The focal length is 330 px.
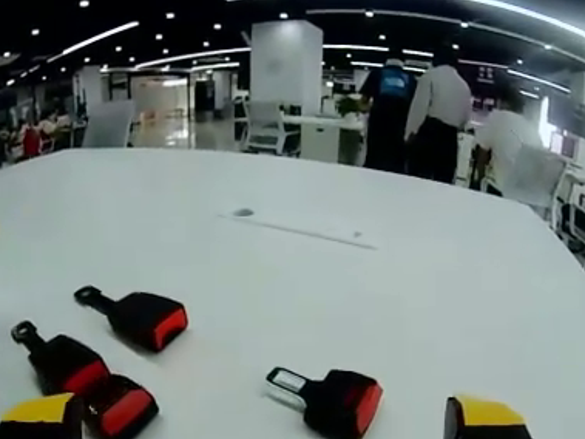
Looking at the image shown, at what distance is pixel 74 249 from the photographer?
1.521 feet

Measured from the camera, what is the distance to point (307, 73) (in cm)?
501.1

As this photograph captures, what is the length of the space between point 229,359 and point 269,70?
17.917 ft

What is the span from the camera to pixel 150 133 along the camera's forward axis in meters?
5.55

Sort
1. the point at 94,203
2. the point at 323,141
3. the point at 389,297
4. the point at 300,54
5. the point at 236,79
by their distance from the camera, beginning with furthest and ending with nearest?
the point at 236,79, the point at 300,54, the point at 323,141, the point at 94,203, the point at 389,297

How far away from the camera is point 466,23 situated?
13.693ft

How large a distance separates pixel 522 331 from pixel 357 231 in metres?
0.35

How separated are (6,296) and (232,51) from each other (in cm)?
695.3

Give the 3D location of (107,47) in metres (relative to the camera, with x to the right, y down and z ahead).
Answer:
(-3.906, -4.017, 5.691)

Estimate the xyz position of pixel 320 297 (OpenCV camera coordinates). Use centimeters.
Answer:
(3.5, 9.4, 38.9)

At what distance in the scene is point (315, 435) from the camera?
20.6 centimetres

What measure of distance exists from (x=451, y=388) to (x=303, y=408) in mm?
146

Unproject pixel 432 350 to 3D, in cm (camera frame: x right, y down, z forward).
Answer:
(15.4, 13.2, 30.5)

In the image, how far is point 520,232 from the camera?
0.70m

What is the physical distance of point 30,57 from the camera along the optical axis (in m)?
4.63

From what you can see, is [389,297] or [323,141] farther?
[323,141]

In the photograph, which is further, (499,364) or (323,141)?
(323,141)

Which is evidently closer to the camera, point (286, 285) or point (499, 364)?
point (499, 364)

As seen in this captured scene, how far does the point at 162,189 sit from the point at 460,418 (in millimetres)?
838

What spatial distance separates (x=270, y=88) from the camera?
16.889 ft

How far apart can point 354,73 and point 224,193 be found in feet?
20.84

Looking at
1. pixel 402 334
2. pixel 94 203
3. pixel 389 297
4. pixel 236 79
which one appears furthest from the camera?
pixel 236 79

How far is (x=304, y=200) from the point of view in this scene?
76.5 centimetres
